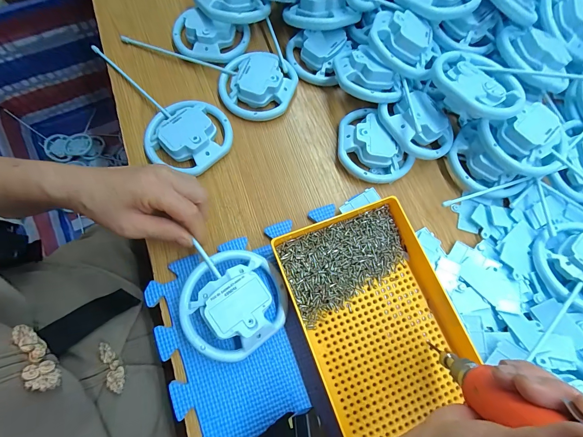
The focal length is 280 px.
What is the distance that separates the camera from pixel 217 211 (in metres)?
0.333

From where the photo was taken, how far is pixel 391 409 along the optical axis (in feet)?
0.883

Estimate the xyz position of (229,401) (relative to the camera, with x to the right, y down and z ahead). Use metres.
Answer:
(-0.061, 0.179, 0.275)

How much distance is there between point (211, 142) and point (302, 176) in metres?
0.117

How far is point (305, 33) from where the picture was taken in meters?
0.385

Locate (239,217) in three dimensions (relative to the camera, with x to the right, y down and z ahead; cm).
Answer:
(-6.3, -0.1, 33.5)

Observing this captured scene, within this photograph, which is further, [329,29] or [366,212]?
[329,29]

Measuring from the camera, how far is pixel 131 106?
14.87 inches

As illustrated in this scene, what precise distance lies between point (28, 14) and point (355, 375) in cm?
136.6

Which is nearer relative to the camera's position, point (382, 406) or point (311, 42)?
point (382, 406)

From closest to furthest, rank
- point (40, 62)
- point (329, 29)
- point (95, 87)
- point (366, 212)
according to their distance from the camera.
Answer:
1. point (366, 212)
2. point (329, 29)
3. point (40, 62)
4. point (95, 87)

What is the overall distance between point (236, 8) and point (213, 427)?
0.486 meters

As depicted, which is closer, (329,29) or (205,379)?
(205,379)

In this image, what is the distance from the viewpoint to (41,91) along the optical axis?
107.5cm

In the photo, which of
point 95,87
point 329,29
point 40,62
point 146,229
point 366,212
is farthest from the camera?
point 95,87

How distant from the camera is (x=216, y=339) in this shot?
0.883 feet

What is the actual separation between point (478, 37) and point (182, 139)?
0.396 metres

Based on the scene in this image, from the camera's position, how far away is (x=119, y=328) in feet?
1.051

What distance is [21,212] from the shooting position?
0.278m

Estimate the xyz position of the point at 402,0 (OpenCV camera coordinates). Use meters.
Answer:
(0.139, -0.272, 0.350)

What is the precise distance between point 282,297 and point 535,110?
361mm

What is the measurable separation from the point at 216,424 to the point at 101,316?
0.171 meters

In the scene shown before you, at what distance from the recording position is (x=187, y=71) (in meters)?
0.396
